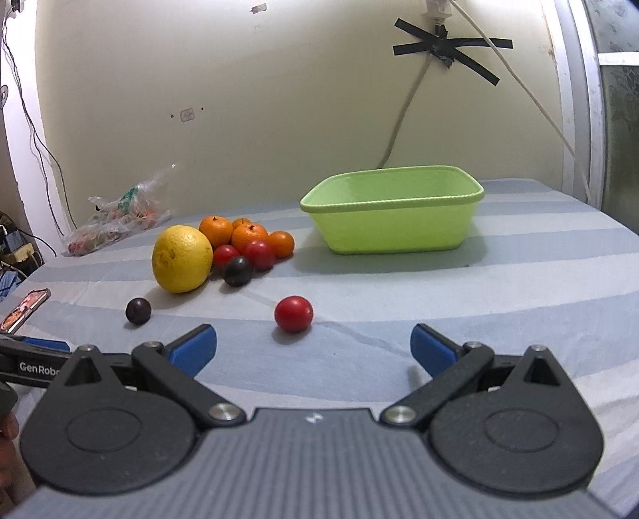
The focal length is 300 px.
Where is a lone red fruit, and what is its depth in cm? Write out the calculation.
Location: (293, 313)
Edge pixels: (274, 314), (313, 314)
Apparent size = 313 - 274 = 39 px
Physical size ≈ 2.6 cm
Depth = focal length × physical size / apparent size = 300 × 2.6 / 39 = 20.0 cm
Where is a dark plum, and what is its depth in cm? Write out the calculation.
Location: (238, 270)
Edge pixels: (223, 279), (251, 265)
Apparent size = √((251 - 223)² + (279 - 265)²) = 31 px
Physical size ≈ 2.9 cm
Depth = focal length × physical size / apparent size = 300 × 2.9 / 31 = 28.1 cm
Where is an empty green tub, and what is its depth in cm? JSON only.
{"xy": [393, 209], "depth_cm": 23.6}
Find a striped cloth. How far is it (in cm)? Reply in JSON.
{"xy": [479, 303], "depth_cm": 18.0}
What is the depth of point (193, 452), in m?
0.04
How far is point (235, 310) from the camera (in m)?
0.23
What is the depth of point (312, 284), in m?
0.24
